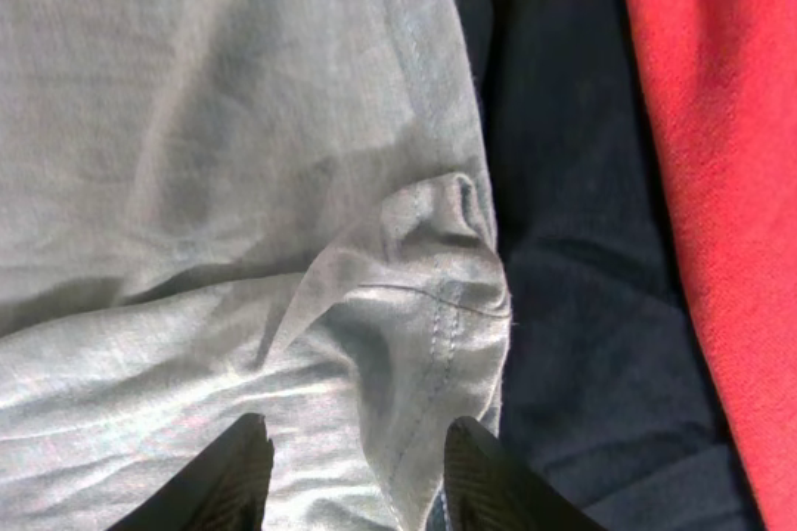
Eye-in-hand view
Prompt: How far away is the red shirt at (x=743, y=221) from the hand's fingertips? Reply in plain English.
Response: The Euclidean distance from the gripper fingertips to the red shirt at (x=743, y=221) is 99 mm.

